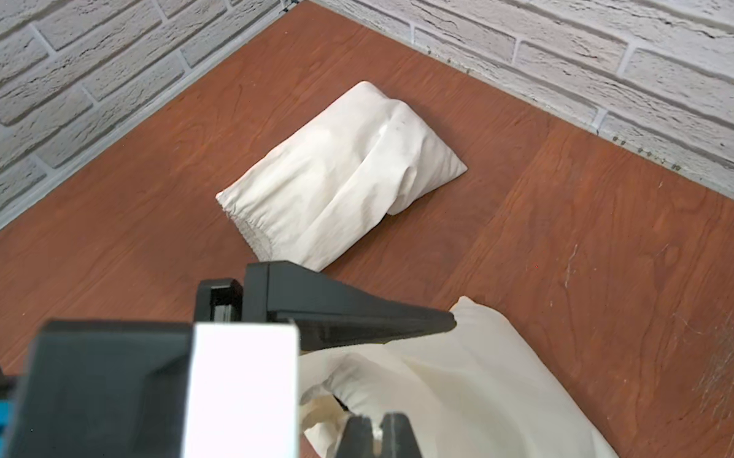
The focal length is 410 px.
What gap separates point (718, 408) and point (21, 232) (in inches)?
32.33

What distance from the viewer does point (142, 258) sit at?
0.530 metres

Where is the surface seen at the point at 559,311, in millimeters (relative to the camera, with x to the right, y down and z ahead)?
(204, 81, 436)

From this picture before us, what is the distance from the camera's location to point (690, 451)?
0.363 metres

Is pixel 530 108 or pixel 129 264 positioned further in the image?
pixel 530 108

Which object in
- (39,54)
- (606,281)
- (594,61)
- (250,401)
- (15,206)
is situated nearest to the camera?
(250,401)

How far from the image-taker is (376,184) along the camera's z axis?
17.95 inches

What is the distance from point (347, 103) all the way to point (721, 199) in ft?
1.508

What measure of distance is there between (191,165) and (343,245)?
0.278m

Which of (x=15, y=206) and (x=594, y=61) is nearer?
(x=594, y=61)

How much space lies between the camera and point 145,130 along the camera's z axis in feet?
2.108

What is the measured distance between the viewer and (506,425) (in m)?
0.326

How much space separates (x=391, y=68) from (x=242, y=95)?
9.60 inches

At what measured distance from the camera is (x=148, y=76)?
70.0 centimetres

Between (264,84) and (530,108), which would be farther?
(264,84)

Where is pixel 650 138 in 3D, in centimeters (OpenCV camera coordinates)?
(37.0, -11.0, 52.1)

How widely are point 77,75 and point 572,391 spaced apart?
0.755 m

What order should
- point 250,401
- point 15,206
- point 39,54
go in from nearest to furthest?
point 250,401 < point 39,54 < point 15,206

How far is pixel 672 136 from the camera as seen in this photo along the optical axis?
1.634ft

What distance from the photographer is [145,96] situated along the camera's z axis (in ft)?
2.335

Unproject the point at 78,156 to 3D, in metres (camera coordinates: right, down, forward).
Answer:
(-0.465, -0.111, 0.680)

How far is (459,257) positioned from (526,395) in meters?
0.170

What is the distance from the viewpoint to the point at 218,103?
657 millimetres
